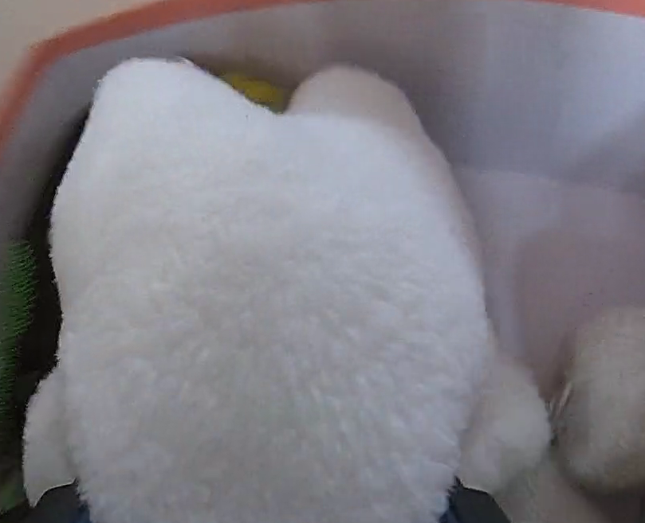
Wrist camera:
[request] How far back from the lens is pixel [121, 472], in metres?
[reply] Roughly 0.092 metres
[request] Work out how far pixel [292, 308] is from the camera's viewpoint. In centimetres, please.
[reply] Roughly 10.3 centimetres
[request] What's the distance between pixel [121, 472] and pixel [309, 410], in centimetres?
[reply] Roughly 4.3 centimetres
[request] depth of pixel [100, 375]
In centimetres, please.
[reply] Roughly 10.0 centimetres
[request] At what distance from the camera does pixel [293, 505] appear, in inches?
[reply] Roughly 3.7 inches
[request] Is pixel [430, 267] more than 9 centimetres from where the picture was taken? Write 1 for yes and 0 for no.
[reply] 1
